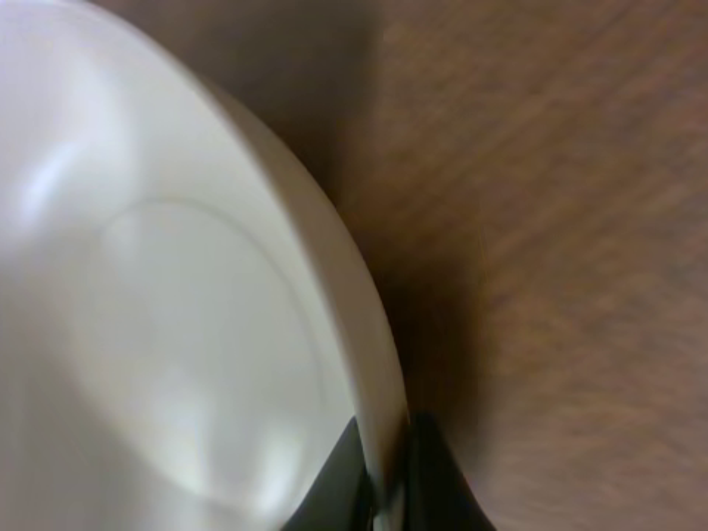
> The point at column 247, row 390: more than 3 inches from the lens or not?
yep
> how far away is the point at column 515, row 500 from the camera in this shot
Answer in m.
roughly 0.111 metres
